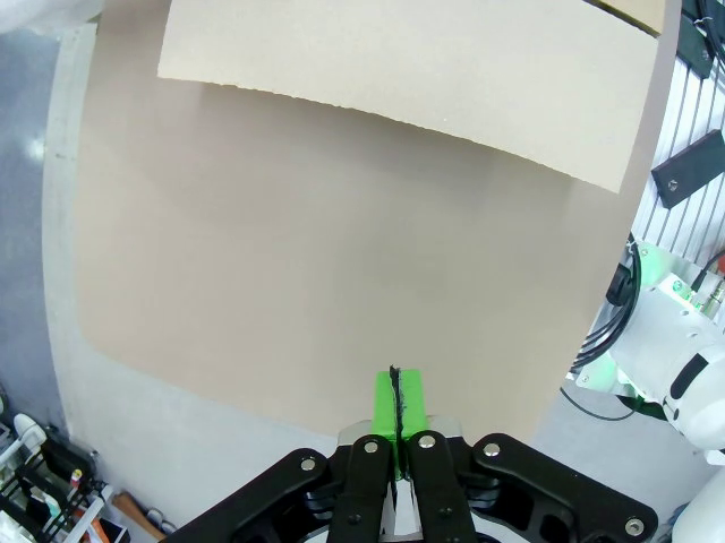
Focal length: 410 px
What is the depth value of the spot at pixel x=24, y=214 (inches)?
Seen from the camera, the spot at pixel x=24, y=214 lies at a depth of 56.3 inches.
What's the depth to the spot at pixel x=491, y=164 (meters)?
From the viewpoint of this photo, the spot at pixel x=491, y=164 is 0.345 meters away.
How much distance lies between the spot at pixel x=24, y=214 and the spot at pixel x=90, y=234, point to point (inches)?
distance from the spot at pixel x=24, y=214 to the spot at pixel x=90, y=234 is roughly 63.7 inches
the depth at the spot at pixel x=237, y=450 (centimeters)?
From the lens, the spot at pixel x=237, y=450 is about 168.0 centimeters away.
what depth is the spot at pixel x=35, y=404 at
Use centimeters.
The distance between the lens and the spot at pixel x=35, y=404 is 186.4 centimeters.
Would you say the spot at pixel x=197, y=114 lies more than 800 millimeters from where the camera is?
No.
